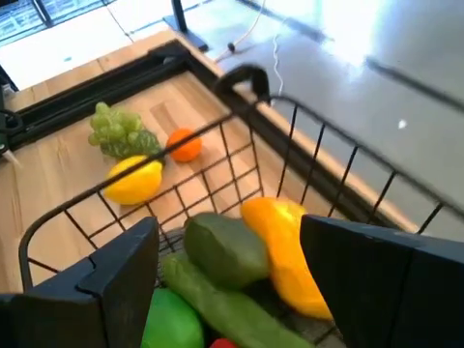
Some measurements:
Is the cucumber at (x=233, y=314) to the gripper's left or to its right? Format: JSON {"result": "right"}
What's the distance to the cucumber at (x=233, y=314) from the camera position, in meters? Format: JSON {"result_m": 0.234}
